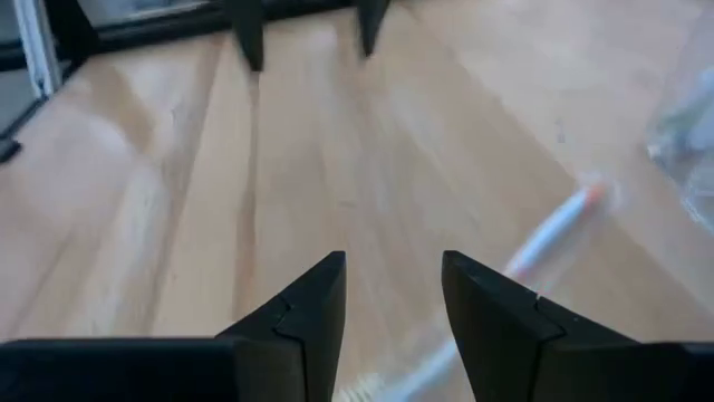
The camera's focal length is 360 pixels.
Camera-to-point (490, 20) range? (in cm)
40.3 cm
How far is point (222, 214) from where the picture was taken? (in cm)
22.2 cm
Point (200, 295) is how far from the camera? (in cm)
18.0 cm
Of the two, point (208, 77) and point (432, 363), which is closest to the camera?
point (432, 363)
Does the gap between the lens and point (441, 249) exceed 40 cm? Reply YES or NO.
NO
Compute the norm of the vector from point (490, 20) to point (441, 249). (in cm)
33.4 cm
